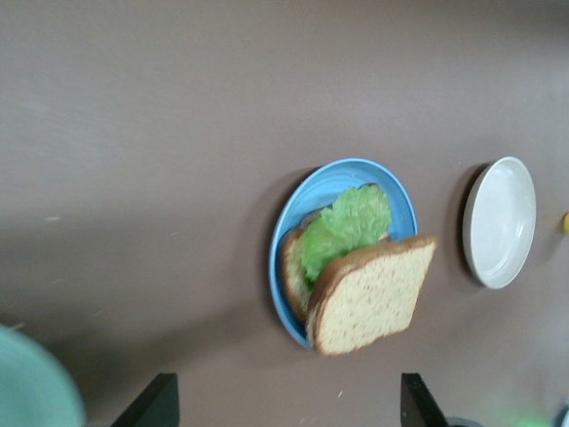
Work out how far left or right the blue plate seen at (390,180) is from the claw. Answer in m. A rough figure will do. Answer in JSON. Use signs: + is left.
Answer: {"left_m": -0.09}
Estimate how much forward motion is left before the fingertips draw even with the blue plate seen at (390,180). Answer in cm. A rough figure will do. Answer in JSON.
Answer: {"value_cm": 26}
